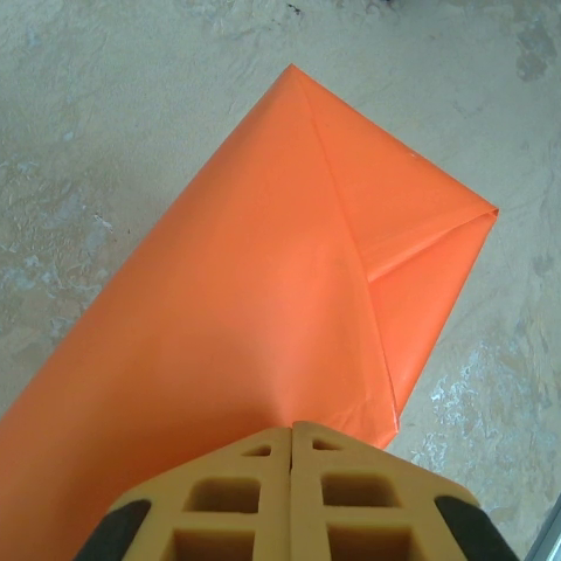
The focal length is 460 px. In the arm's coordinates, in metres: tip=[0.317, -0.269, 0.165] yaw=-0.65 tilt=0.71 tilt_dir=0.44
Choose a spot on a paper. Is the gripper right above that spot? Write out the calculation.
Paper: pixel (256, 304)
Where the gripper would land: (178, 388)
Error right in the picture ≈ -0.008 m (measured parallel to the ground, though from here the point appears right of the landing spot)
Error up in the picture ≈ 0.028 m
Picture right, in the arm's axes = (cos(yaw), sin(yaw)) = (cos(-0.65), sin(-0.65)) = (0.796, -0.605)
Picture up, in the arm's axes = (-sin(yaw), cos(yaw)) = (0.605, 0.796)
Move = error right * picture right + error up * picture up = -0.008 * (0.796, -0.605) + 0.028 * (0.605, 0.796) = (0.011, 0.027) m
New position = tip + move = (0.317, -0.269) + (0.011, 0.027) = (0.328, -0.242) m
Length of the move = sqrt(0.011^2 + 0.027^2) = 0.029 m
Lined up (within 0.02 m)? 0.029 >= 0.02, so no
